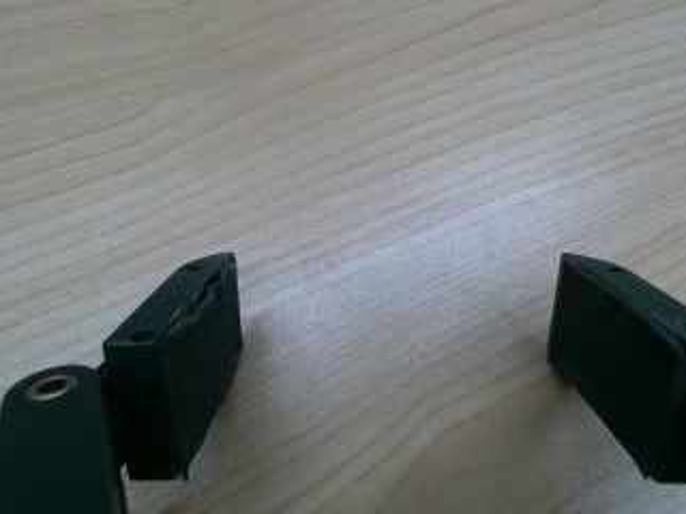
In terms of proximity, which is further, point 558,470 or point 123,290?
point 123,290

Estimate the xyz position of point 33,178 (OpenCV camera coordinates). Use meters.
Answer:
(-0.087, -0.022, 0.132)

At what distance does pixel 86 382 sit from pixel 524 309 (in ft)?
0.298

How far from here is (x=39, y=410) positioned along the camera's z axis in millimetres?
58

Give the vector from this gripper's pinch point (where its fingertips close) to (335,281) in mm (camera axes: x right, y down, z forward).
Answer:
(-13, -2, 1)

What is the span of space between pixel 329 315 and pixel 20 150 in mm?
105

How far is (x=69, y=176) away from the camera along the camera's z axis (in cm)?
13.2

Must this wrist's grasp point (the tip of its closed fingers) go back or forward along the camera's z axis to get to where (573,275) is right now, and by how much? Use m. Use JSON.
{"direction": "back", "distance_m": 0.031}

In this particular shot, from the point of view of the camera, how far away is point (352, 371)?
0.340 feet

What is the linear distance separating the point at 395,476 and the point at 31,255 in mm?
104

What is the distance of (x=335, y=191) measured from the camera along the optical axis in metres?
0.128

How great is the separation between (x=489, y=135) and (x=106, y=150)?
0.369 ft

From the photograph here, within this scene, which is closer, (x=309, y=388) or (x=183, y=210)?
(x=309, y=388)

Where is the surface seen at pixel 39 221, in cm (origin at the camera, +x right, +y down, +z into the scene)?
(-8.1, -0.9, 12.5)

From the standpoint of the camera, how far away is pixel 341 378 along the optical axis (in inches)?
4.05

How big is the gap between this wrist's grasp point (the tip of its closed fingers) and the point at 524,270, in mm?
34

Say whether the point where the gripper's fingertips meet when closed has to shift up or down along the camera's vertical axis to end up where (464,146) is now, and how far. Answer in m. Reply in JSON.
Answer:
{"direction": "up", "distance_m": 0.040}

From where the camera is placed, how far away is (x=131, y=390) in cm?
6.5

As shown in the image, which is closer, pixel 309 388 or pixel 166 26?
pixel 309 388

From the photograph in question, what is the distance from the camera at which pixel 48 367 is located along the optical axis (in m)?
0.105

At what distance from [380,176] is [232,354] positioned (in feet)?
0.209

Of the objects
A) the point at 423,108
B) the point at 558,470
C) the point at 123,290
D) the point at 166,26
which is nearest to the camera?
the point at 558,470

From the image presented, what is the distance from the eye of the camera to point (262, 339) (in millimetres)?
107

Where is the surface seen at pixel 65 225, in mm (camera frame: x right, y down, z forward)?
(-73, -8, 124)

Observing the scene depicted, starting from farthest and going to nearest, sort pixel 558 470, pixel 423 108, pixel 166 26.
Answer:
pixel 166 26 > pixel 423 108 > pixel 558 470

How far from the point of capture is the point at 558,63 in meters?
0.152
